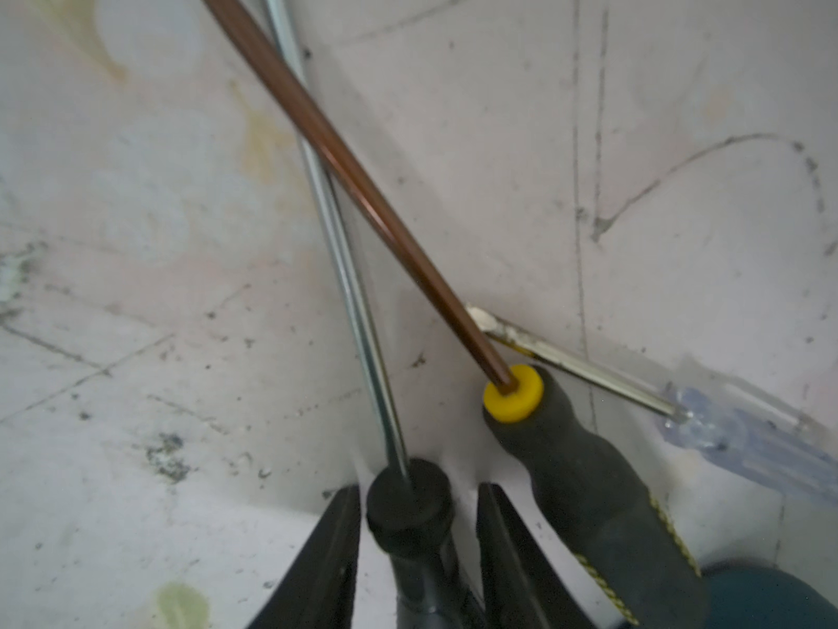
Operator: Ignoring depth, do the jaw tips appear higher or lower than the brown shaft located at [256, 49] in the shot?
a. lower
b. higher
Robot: a
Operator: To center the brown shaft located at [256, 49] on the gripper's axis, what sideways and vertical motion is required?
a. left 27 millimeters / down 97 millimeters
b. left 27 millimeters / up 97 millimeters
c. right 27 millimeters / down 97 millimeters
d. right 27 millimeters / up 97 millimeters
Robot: b
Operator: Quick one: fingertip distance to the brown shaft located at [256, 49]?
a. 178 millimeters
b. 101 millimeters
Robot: b
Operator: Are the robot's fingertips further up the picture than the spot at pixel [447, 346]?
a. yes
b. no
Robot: b
